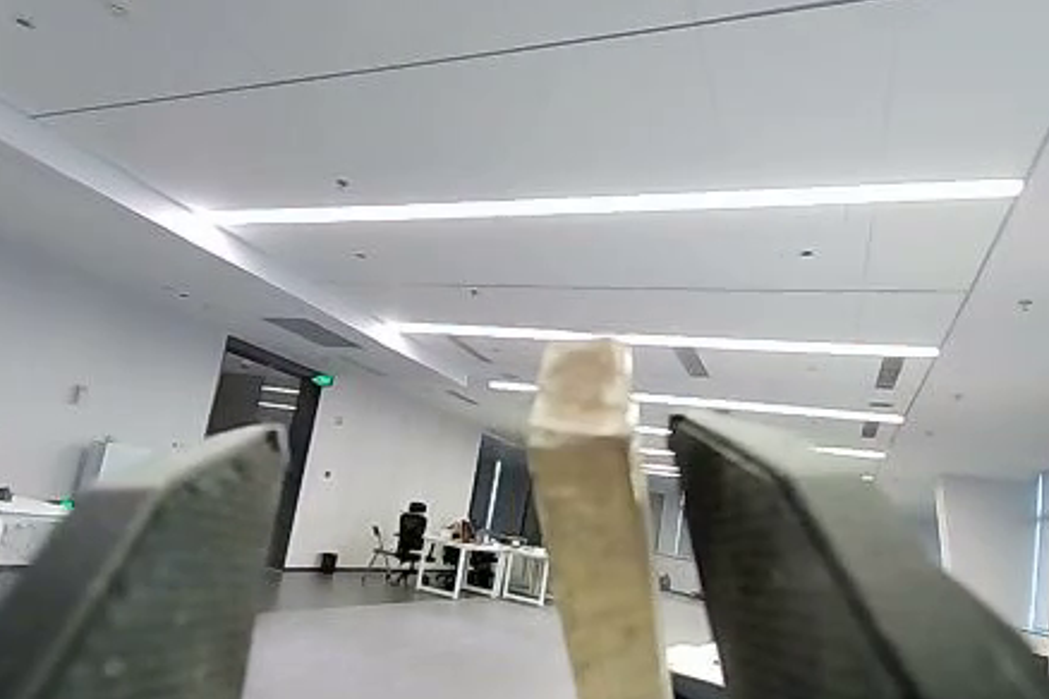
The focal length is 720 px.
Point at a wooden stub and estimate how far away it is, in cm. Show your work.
Position in the image: (595, 513)
Endpoints: (558, 607), (655, 594)
Size in pixels = √((655 − 558)² + (607 − 594)²) = 98 px
True size ≈ 1.4 cm
Depth = focal length × true size ÷ size in pixels = 720 × 1.4 ÷ 98 = 10.3 cm
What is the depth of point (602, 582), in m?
0.103
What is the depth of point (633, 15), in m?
2.115
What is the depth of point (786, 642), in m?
0.071
